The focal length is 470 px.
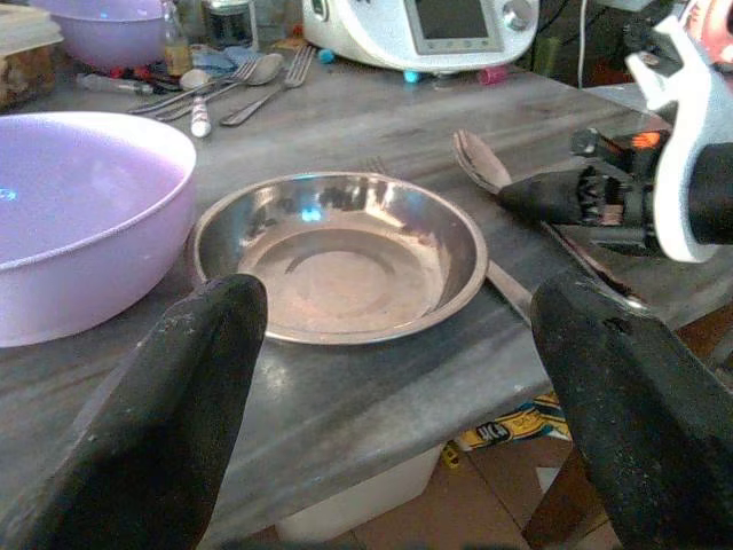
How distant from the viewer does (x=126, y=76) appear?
0.465m

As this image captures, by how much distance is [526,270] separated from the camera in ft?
0.858

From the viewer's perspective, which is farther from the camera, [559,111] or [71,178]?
[559,111]

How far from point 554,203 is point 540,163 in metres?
0.136

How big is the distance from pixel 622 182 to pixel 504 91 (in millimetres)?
364

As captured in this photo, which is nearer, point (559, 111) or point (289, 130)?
point (289, 130)

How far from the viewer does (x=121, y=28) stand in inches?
17.87

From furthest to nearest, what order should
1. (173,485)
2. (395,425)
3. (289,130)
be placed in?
(289,130)
(395,425)
(173,485)

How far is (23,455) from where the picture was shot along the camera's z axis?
0.522 feet

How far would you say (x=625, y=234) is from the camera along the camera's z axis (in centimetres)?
22.6

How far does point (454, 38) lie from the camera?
21.17 inches

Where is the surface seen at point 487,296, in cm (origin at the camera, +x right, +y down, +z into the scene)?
(5.9, 1.2, 24.1)

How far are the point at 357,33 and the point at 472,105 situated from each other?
5.76 inches

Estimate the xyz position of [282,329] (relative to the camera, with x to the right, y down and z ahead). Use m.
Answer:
(-0.034, 0.021, 0.177)

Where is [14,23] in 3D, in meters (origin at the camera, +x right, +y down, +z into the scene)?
(-0.288, -0.200, 0.372)

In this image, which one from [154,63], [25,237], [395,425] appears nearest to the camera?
[395,425]

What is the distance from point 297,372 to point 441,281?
0.089 m

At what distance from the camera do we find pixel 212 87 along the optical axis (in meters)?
0.477

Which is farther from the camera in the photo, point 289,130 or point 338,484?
point 289,130

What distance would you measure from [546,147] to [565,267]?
0.192 metres

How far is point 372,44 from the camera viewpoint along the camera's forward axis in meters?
0.502

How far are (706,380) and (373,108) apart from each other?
444 millimetres

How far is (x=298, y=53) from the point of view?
605 mm
